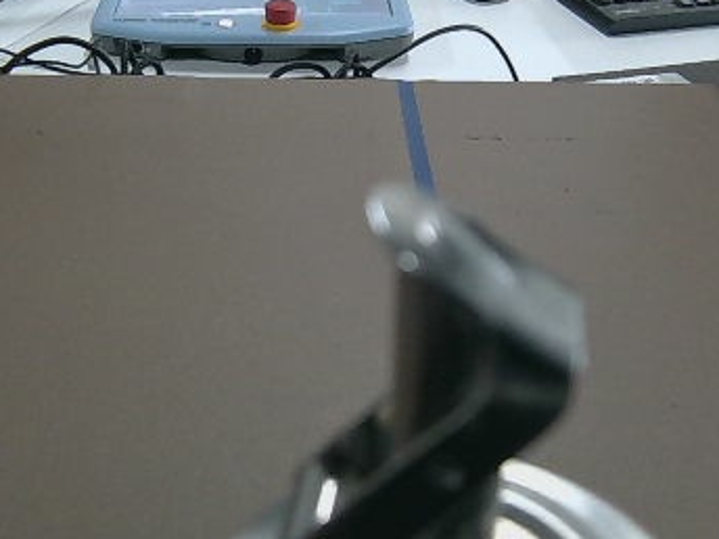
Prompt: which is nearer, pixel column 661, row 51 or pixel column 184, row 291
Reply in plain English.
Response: Between pixel column 184, row 291 and pixel column 661, row 51, the nearer to the camera turns out to be pixel column 184, row 291.

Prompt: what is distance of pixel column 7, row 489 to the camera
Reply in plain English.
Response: Relative to the camera, pixel column 7, row 489 sits at a depth of 33.3 centimeters.

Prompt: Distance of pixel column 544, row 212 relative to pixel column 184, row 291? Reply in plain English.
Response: The distance from pixel column 184, row 291 to pixel column 544, row 212 is 19.1 centimeters.

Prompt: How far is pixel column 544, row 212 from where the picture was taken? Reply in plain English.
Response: Seen from the camera, pixel column 544, row 212 lies at a depth of 50.1 centimeters.

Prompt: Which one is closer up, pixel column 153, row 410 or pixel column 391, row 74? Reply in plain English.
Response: Depth-wise, of pixel column 153, row 410 and pixel column 391, row 74, the nearer is pixel column 153, row 410.

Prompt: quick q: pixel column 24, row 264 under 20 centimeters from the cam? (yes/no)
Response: No

